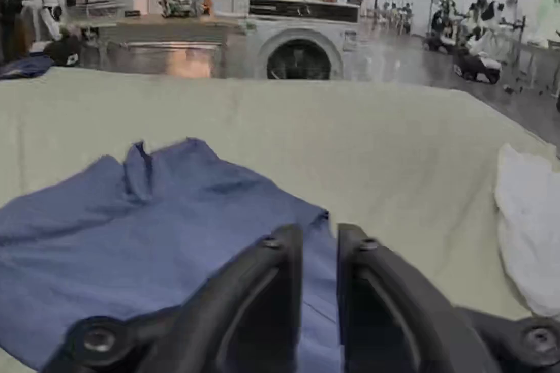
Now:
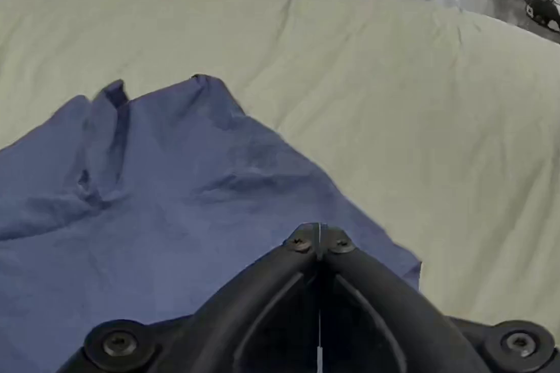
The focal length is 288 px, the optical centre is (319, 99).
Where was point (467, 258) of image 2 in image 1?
[358, 210]
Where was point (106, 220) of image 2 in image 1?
[141, 212]
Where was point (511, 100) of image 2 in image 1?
[398, 132]
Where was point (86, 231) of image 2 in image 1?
[127, 219]
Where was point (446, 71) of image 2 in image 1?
[348, 123]
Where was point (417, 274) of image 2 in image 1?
[325, 216]
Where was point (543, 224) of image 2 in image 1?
[417, 192]
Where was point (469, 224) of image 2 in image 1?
[359, 195]
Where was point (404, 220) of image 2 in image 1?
[316, 196]
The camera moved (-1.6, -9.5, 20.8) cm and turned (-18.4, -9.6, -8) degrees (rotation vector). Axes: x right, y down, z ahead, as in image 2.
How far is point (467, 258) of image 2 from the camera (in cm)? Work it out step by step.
Same point in image 1: (358, 210)
Lens distortion: too large to triangulate
Estimated depth ≈ 20.2 cm
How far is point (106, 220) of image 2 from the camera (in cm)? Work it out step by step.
Same point in image 1: (141, 212)
Lens distortion: too large to triangulate
Estimated depth ≈ 18.7 cm
